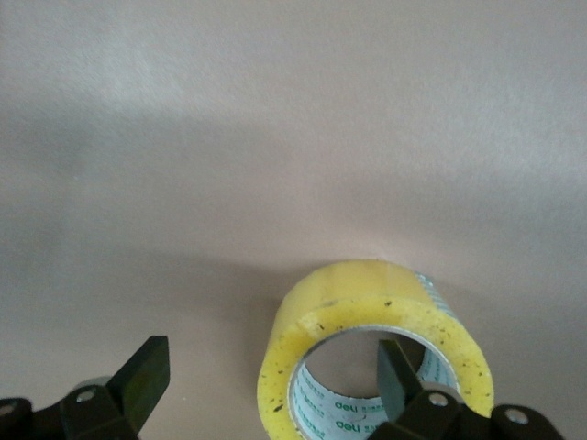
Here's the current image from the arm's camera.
### Gripper-to-tape at (358, 295) alignment offset, please. Use a full sentence.
To center the tape at (358, 295) on the tool axis, the gripper moves 3.7 cm to the right and 3.3 cm up.

